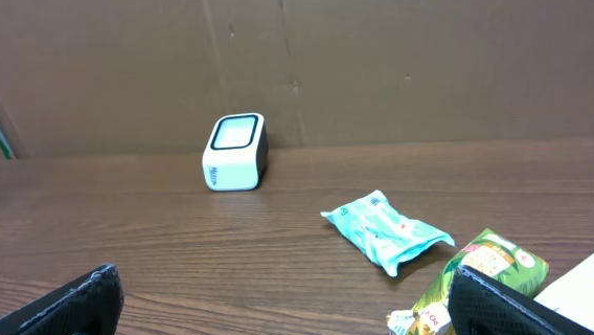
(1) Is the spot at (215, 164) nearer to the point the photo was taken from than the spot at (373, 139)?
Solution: Yes
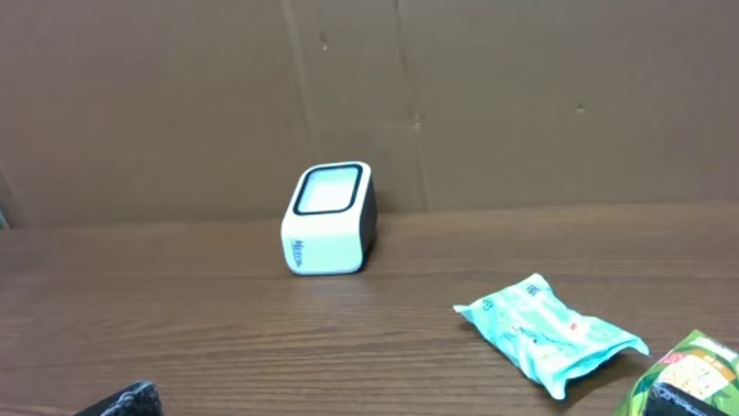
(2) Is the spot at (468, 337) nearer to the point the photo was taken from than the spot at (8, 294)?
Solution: Yes
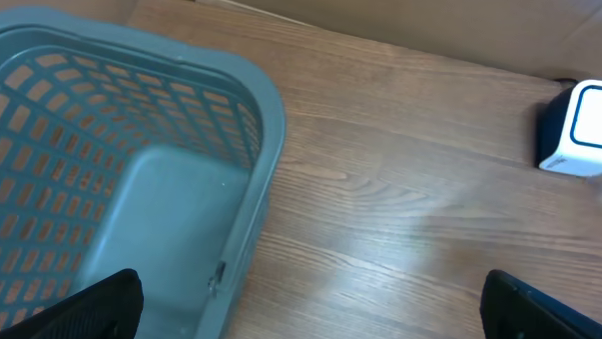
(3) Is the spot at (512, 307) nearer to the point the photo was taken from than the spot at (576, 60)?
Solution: Yes
